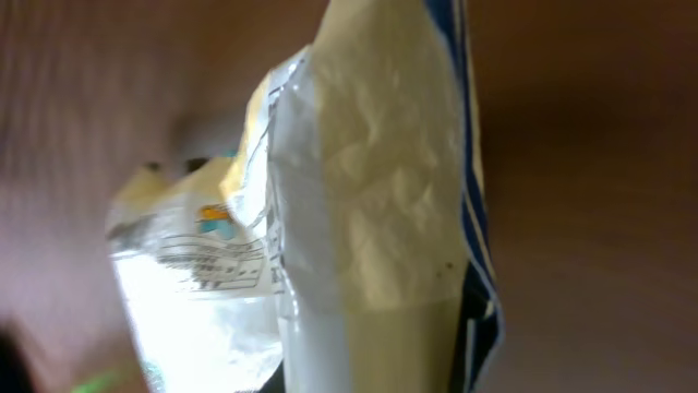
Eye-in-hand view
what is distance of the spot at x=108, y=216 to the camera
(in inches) From where the picture was taken, the spot at x=108, y=216 is about 8.9in away.
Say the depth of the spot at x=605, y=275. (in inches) The z-distance from the camera to the spot at x=605, y=275 is 4.2in.
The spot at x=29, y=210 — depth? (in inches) In camera coordinates, the spot at x=29, y=210 has a depth of 10.9in.
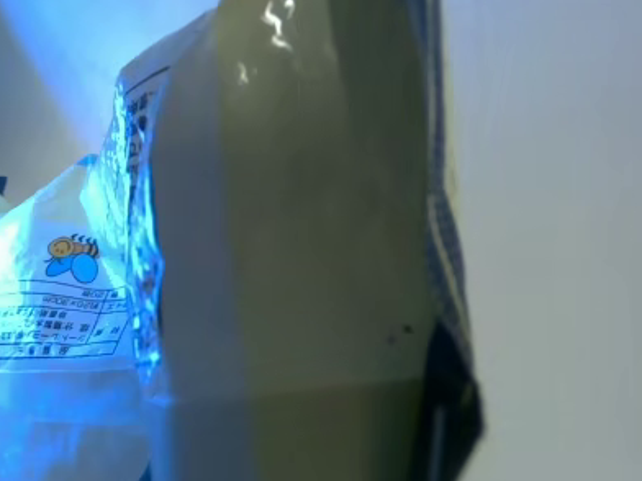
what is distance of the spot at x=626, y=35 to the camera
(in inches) From where the picture was taken, the spot at x=626, y=35 is about 5.8in away.
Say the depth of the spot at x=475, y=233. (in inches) The z-distance from the camera to the spot at x=475, y=233 is 7.9in.
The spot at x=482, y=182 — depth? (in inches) In camera coordinates, the spot at x=482, y=182 has a depth of 7.2in.
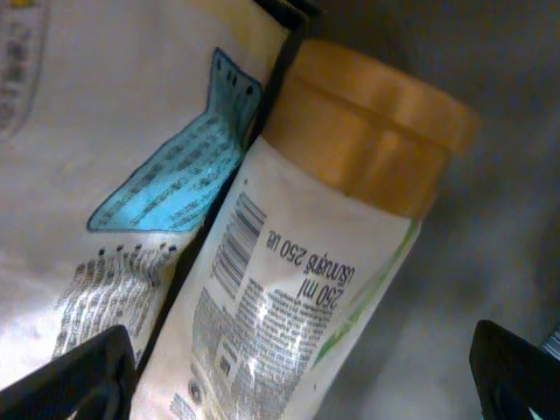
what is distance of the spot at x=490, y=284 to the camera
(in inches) From where the picture was taken, the spot at x=490, y=284 is about 4.8in away.
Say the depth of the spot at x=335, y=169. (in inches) The z-distance from the camera to the spot at x=335, y=169 is 3.6in.
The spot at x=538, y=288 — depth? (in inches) In camera coordinates, the spot at x=538, y=288 has a depth of 4.6in.
